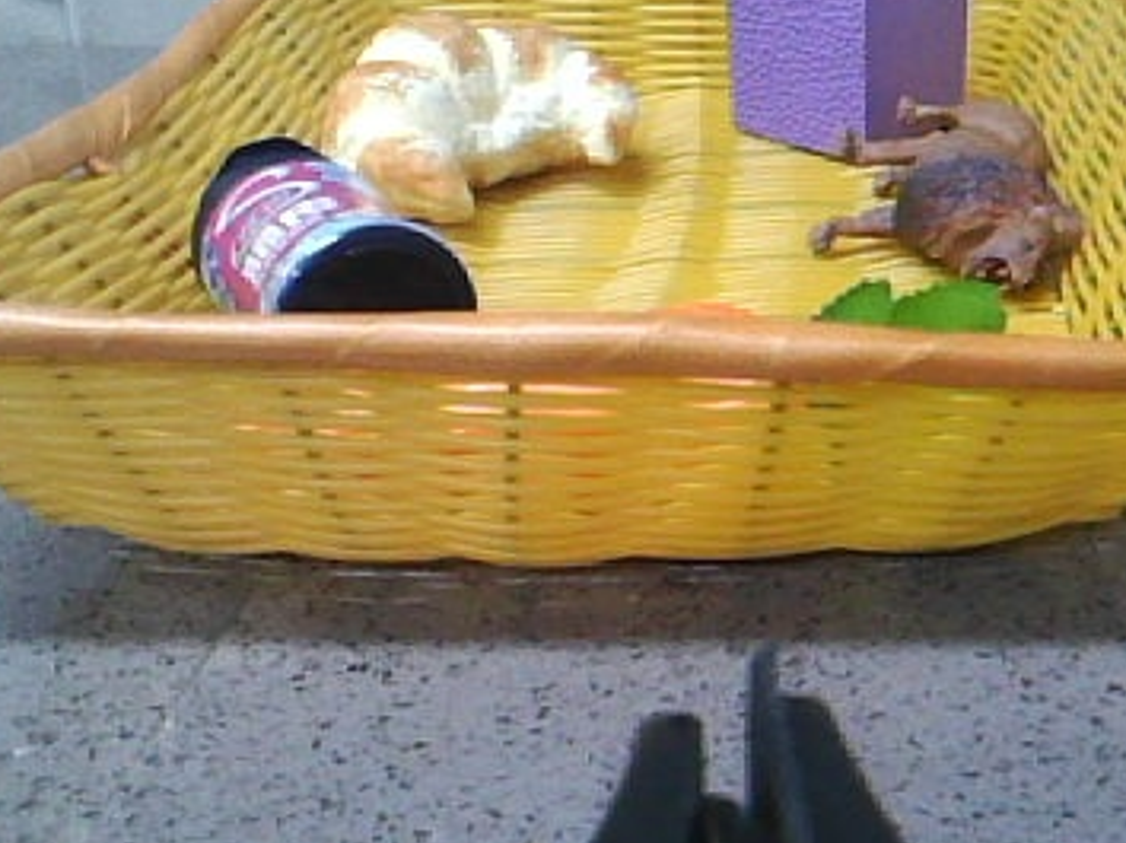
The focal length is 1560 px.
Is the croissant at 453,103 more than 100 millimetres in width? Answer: no
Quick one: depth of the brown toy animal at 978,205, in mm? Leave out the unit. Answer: 425
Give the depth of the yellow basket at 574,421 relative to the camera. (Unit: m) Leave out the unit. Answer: 0.266
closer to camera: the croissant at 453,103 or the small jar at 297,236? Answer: small jar
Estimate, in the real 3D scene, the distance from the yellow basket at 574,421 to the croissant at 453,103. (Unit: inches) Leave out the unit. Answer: 9.7
